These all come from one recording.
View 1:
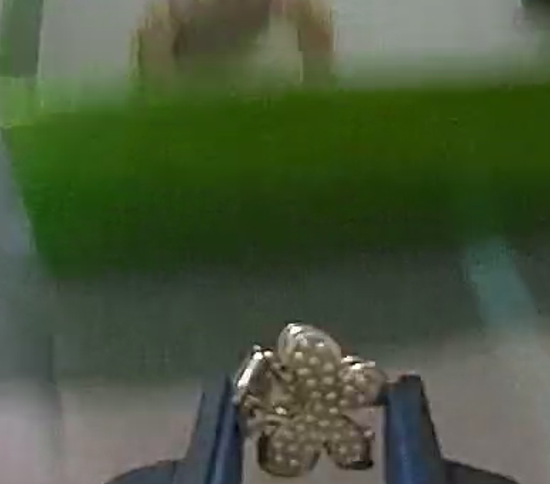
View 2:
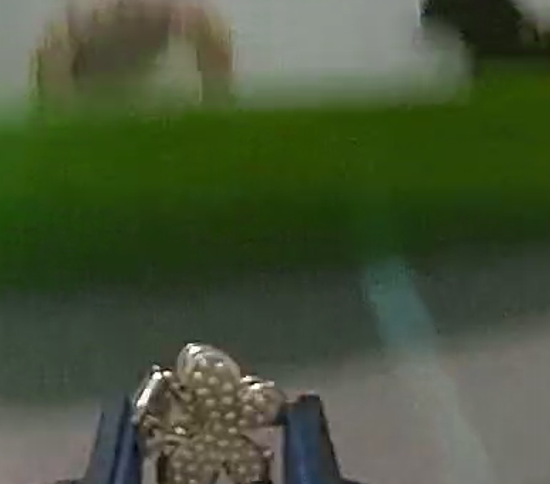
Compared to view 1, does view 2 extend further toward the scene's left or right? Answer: Right
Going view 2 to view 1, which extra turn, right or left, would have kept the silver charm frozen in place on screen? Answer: Right
